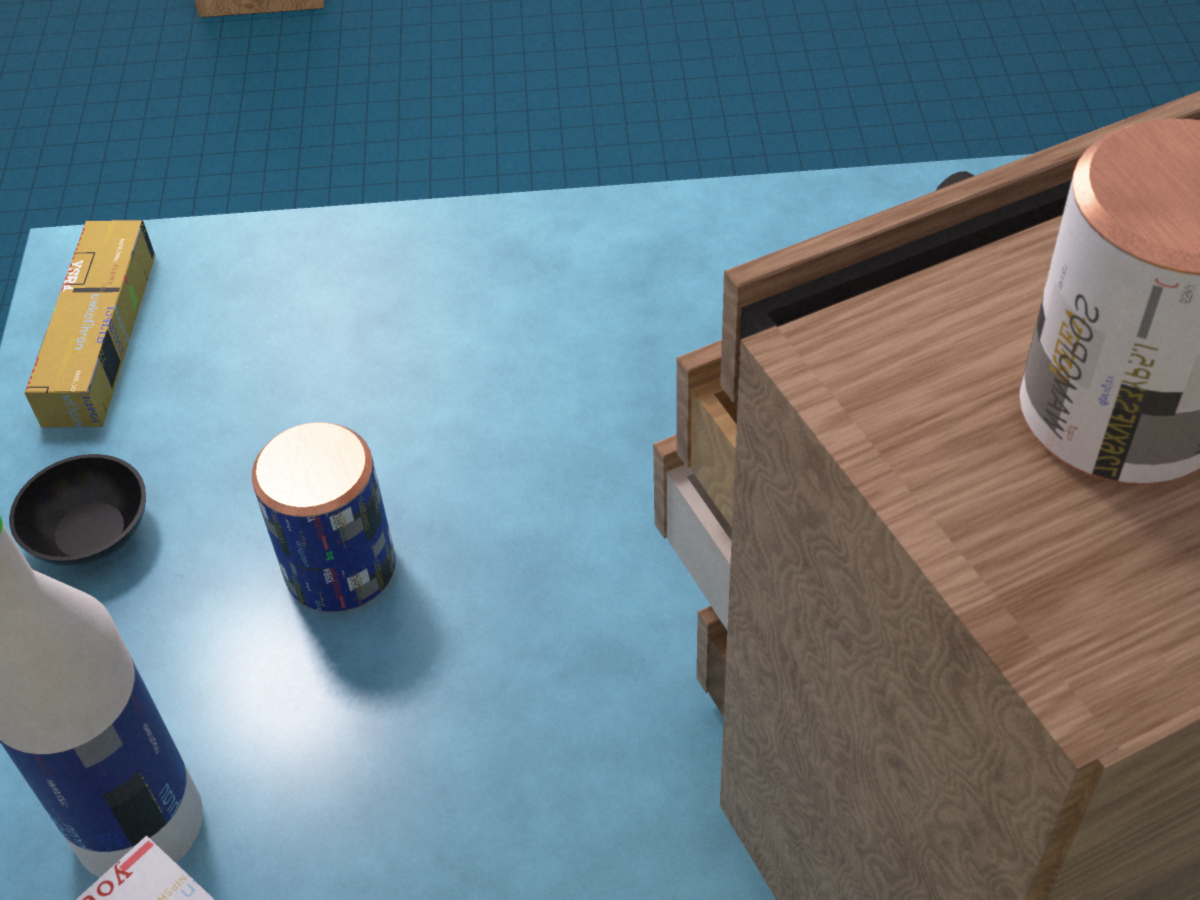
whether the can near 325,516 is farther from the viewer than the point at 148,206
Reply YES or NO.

NO.

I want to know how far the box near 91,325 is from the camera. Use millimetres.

About 1125 mm.

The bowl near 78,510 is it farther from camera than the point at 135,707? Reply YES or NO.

YES.

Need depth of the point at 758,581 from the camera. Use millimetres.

About 690 mm.

